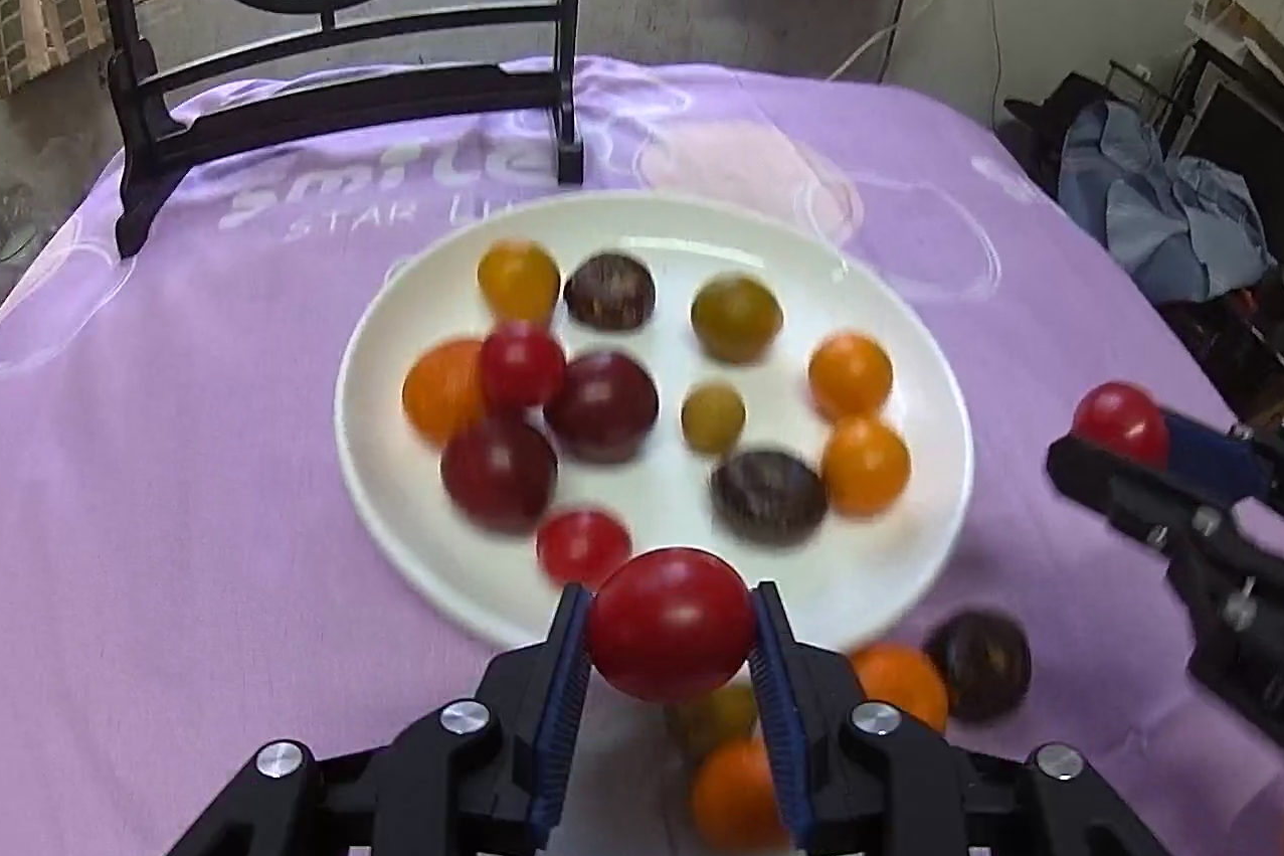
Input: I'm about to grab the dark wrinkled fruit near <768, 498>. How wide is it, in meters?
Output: About 0.042m
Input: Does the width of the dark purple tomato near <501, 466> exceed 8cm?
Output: Nope
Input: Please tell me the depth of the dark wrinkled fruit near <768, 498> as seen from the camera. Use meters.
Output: About 0.212m
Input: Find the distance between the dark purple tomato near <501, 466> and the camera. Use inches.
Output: About 7.6in
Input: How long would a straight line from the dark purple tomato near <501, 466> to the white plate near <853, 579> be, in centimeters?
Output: About 12.9cm
